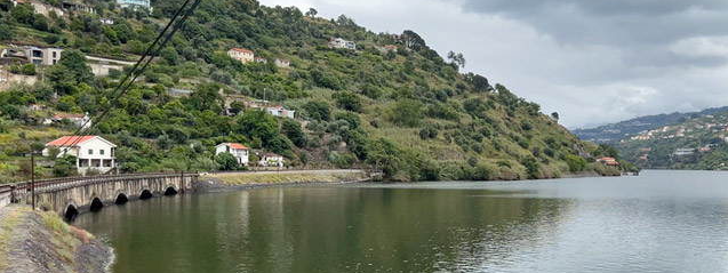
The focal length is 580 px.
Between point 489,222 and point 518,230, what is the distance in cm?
539

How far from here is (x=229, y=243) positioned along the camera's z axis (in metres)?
40.7

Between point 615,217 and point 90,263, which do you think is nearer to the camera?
point 90,263

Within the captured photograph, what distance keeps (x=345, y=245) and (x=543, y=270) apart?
14.1m

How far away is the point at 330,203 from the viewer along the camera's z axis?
71248 millimetres

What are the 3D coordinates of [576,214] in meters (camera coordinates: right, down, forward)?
(23.55, 8.61, 63.48)

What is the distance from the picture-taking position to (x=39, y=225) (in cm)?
3169

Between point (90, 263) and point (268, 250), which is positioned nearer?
point (90, 263)

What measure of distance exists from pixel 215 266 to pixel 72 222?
77.9ft

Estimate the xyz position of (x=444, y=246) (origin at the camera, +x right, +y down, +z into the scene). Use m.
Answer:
(5.77, 7.90, 41.60)

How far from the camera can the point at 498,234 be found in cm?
4733

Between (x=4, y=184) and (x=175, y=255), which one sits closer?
(x=175, y=255)

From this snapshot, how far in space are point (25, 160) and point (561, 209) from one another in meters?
67.7

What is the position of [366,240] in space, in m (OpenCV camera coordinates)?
(0.19, 7.78, 43.44)

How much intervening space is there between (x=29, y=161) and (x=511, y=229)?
203 ft

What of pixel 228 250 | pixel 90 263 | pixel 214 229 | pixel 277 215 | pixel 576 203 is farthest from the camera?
pixel 576 203

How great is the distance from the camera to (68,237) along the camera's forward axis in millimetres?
33645

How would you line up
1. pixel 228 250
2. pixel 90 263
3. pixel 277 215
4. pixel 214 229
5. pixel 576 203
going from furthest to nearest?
pixel 576 203
pixel 277 215
pixel 214 229
pixel 228 250
pixel 90 263

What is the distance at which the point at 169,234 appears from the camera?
147 feet

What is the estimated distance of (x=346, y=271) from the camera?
32.6 metres

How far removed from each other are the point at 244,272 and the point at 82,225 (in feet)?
75.7

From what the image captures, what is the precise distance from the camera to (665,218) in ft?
196

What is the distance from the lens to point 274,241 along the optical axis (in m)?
42.0
